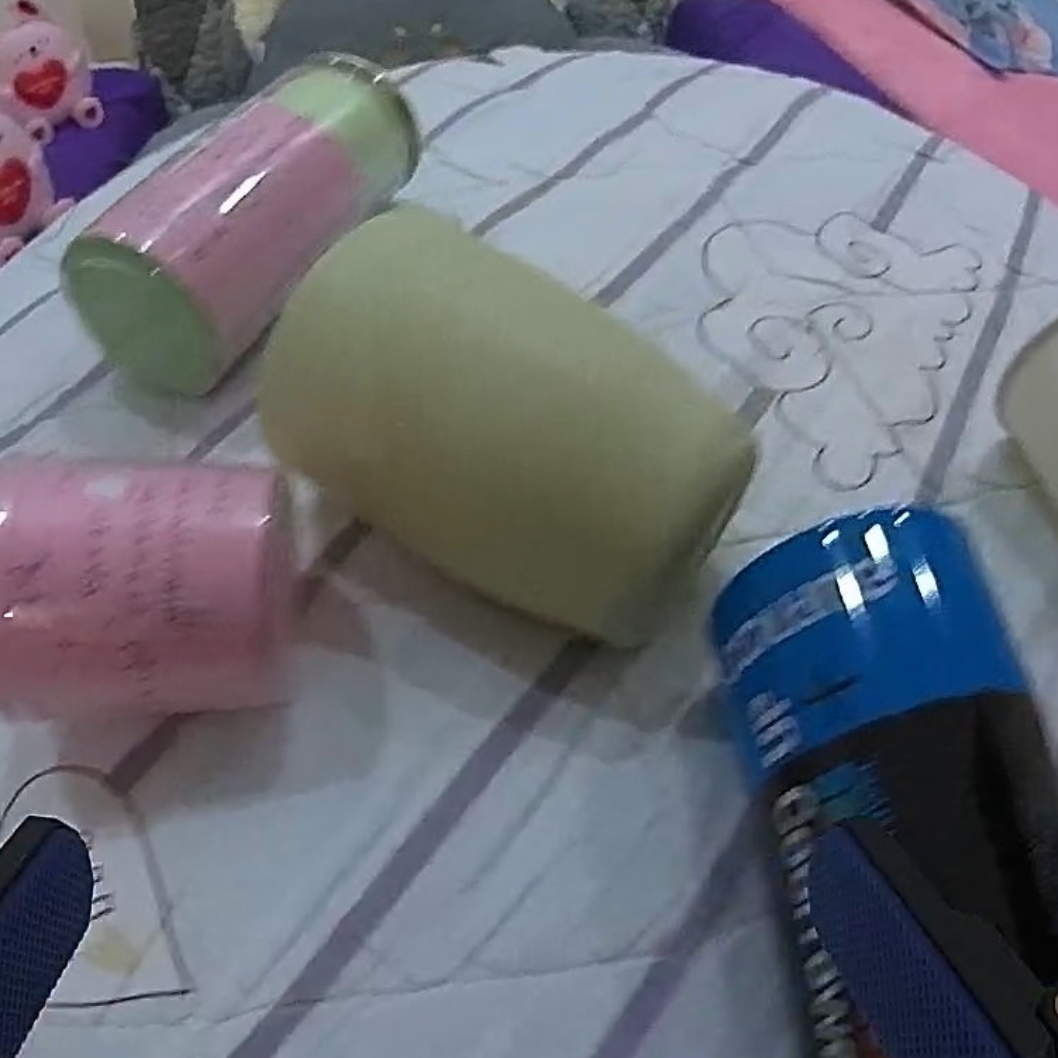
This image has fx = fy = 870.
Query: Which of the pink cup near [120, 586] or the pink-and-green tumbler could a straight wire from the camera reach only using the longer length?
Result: the pink-and-green tumbler
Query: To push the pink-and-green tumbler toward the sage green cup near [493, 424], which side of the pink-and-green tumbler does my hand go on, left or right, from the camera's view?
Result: left
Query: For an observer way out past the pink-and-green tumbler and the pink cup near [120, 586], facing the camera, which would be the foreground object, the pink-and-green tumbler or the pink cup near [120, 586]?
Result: the pink-and-green tumbler
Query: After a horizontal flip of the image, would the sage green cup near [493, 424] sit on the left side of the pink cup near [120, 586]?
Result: yes
